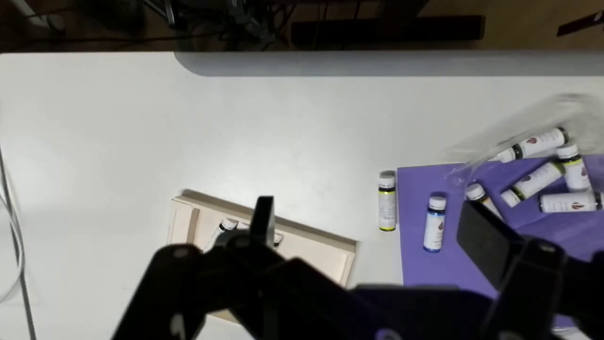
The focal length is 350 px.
Query: Give the pixel coordinates of a purple cloth. Don't guess: give "absent" if it isn't shown.
Result: <418, 271>
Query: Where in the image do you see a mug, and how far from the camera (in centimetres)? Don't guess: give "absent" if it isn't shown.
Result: absent
